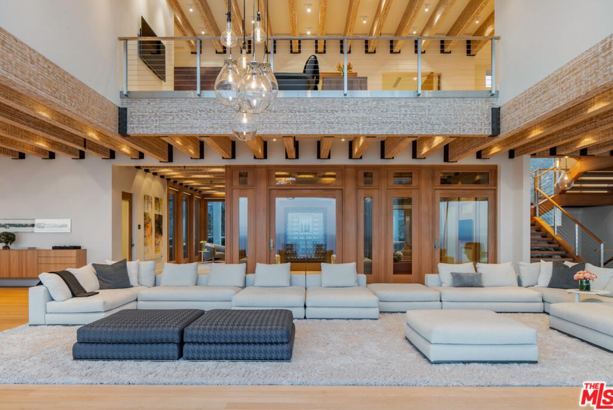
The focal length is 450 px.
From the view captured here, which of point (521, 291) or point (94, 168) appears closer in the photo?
point (521, 291)

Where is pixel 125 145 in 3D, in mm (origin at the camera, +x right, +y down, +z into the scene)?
(-3416, -1113, 8466)

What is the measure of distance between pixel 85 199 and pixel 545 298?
8926mm

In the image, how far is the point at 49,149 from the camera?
8110 millimetres

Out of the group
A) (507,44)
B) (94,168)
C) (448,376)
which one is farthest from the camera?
(94,168)

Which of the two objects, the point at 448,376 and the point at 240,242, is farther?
the point at 240,242

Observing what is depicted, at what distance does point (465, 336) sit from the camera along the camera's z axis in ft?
14.9

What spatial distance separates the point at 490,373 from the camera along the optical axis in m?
4.24

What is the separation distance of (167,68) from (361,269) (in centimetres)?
595

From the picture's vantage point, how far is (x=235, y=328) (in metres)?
4.59

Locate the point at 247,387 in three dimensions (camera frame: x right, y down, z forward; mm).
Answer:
(-512, 1588, 3922)

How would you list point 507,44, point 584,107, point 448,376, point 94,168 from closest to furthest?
point 448,376 < point 584,107 < point 507,44 < point 94,168

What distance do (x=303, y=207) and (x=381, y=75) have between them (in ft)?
12.2

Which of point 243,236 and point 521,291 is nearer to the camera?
point 521,291

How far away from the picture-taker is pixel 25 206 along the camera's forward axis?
9.64m

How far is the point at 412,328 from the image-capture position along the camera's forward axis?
5.18 m

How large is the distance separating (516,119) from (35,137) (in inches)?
299

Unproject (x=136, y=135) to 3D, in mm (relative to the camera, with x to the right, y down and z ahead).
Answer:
(-2651, -1080, 7004)

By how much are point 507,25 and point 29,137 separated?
25.4ft

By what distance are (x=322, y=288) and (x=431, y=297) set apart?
1.71 m

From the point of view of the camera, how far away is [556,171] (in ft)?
40.0

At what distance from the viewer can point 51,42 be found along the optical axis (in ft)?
16.8

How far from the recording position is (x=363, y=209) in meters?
9.70
